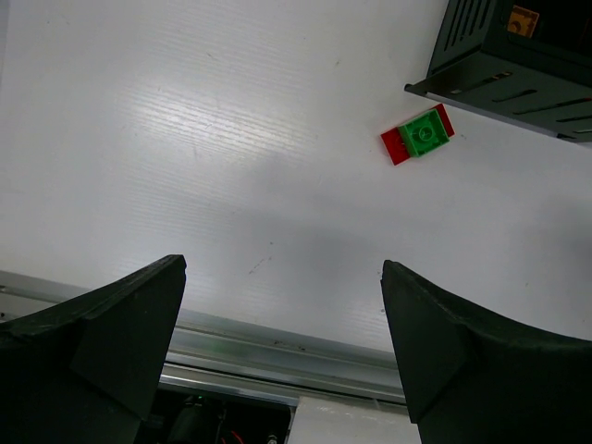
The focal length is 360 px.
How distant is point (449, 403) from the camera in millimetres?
83

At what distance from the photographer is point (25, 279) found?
1.169 feet

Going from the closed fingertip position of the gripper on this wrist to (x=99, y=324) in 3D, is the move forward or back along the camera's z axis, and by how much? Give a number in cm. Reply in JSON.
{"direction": "back", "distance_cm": 6.2}

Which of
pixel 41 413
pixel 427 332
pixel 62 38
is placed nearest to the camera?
pixel 41 413

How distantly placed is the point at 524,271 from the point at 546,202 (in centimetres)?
7.7

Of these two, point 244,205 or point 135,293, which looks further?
point 244,205

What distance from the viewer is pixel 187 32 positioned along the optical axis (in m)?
0.324

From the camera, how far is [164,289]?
12.9 centimetres

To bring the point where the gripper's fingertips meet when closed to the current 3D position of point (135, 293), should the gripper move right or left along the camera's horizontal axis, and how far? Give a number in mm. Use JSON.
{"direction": "left", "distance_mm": 41}

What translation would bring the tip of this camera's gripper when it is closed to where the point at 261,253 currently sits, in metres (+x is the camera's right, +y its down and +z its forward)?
(-0.029, 0.012, 0.216)

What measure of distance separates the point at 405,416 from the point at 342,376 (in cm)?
8.5

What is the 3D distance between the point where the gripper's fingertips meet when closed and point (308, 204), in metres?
0.214

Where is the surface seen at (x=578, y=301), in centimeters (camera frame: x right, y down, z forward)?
(31.5, 8.4, 40.0)

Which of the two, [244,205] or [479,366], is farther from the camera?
[244,205]

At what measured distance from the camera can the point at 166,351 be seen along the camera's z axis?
0.429 feet

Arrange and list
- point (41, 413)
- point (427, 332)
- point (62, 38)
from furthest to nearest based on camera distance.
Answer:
point (62, 38) > point (427, 332) > point (41, 413)

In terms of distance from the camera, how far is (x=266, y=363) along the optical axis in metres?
0.397

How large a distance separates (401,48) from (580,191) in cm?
24.1

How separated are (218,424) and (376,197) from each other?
281mm

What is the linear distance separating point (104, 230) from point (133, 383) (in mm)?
285

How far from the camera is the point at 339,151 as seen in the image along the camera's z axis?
1.156 feet

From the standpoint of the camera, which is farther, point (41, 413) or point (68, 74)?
point (68, 74)

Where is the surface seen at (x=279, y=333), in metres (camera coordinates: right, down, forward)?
(-0.017, 0.114, 0.384)

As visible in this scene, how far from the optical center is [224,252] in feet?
1.188

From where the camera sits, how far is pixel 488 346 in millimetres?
66

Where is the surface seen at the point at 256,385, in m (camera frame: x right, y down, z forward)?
(-0.043, 0.174, 0.394)

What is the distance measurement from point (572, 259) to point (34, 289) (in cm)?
56.4
